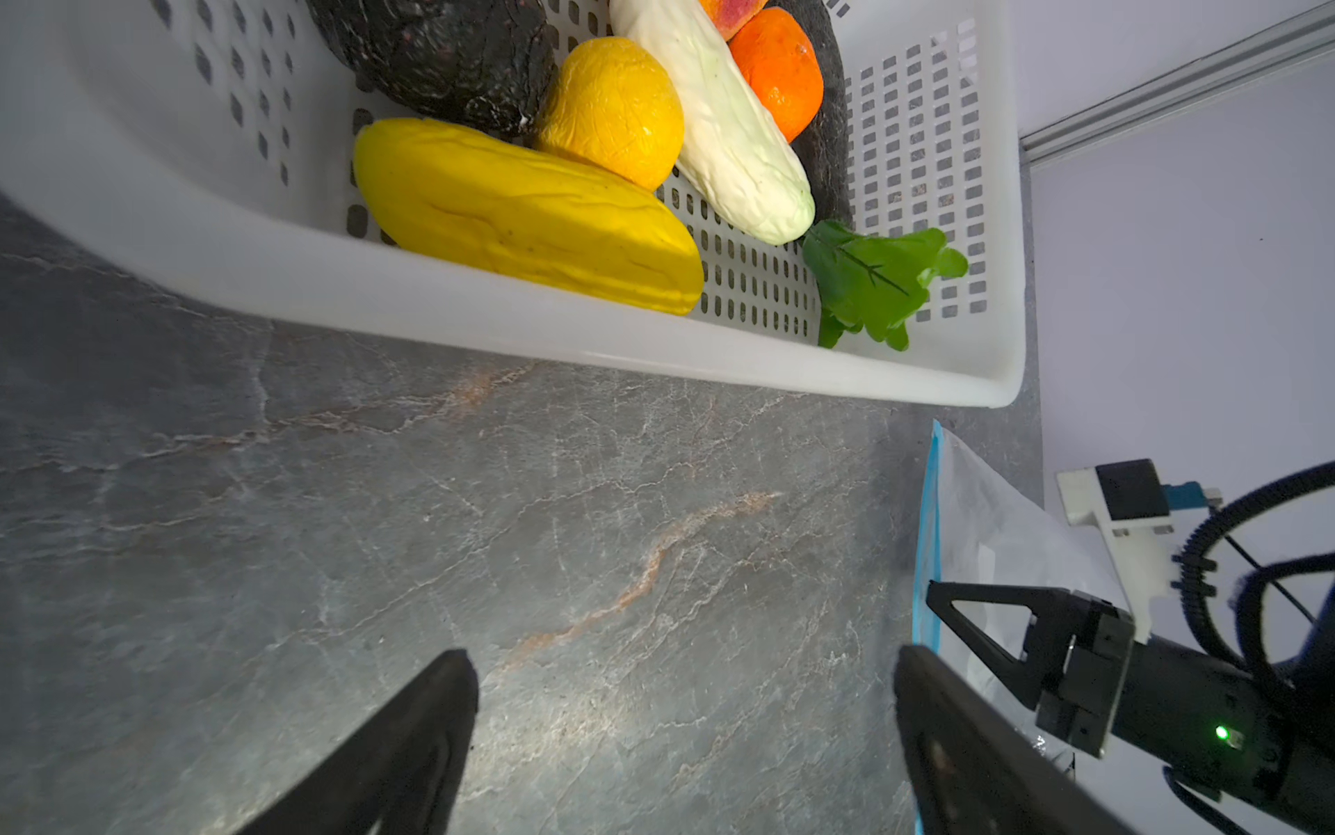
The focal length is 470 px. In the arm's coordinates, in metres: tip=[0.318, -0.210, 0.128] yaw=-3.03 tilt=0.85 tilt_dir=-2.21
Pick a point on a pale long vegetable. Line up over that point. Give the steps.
Pale long vegetable: at (739, 161)
Where the gripper would land: (490, 580)
Error right in the picture ≈ 0.084 m
Error up in the picture ≈ 0.169 m
Picture right, in the arm's axes = (cos(yaw), sin(yaw)) = (cos(-3.03), sin(-3.03)) = (-0.994, -0.111)
Picture up, in the arm's axes = (-sin(yaw), cos(yaw)) = (0.111, -0.994)
Move = error right * picture right + error up * picture up = 0.084 * (-0.994, -0.111) + 0.169 * (0.111, -0.994) = (-0.065, -0.177) m
Goal = tip + move = (0.318, -0.210) + (-0.065, -0.177) = (0.253, -0.387) m
Distance to move = sqrt((-0.065)^2 + (-0.177)^2) = 0.189 m
Lined up to begin with (within 0.02 m)? 0.189 >= 0.02, so no
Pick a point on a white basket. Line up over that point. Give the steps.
White basket: at (192, 216)
Where the gripper would land: (490, 580)
Error right in the picture ≈ -0.076 m
Error up in the picture ≈ 0.071 m
Picture right, in the arm's axes = (cos(yaw), sin(yaw)) = (cos(-3.03), sin(-3.03)) = (-0.994, -0.111)
Picture up, in the arm's axes = (-sin(yaw), cos(yaw)) = (0.111, -0.994)
Move = error right * picture right + error up * picture up = -0.076 * (-0.994, -0.111) + 0.071 * (0.111, -0.994) = (0.083, -0.062) m
Goal = tip + move = (0.318, -0.210) + (0.083, -0.062) = (0.401, -0.272) m
Distance to move = sqrt(0.083^2 + (-0.062)^2) = 0.104 m
Lined up to begin with (within 0.02 m)? 0.104 >= 0.02, so no
